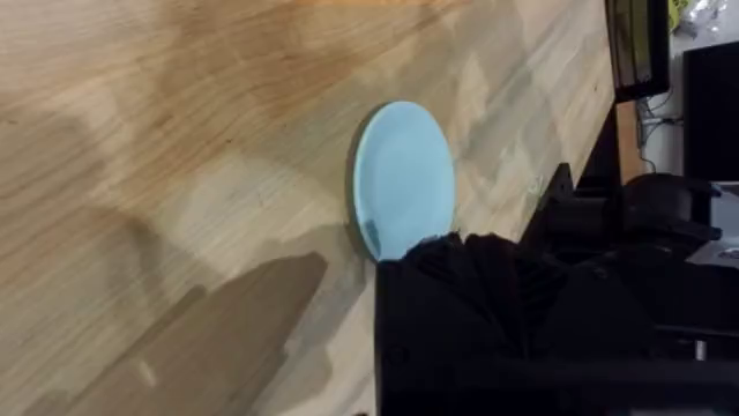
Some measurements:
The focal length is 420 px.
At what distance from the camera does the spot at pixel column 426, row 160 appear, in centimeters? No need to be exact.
Close to 30 centimeters.
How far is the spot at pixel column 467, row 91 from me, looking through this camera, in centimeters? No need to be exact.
Looks like 36 centimeters.
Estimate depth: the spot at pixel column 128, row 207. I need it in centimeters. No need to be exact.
It's roughly 15 centimeters from the lens.
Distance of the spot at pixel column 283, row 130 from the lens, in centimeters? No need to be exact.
21 centimeters or so.
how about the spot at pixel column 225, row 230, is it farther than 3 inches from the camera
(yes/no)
Yes.
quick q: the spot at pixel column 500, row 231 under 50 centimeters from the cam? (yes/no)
Yes.
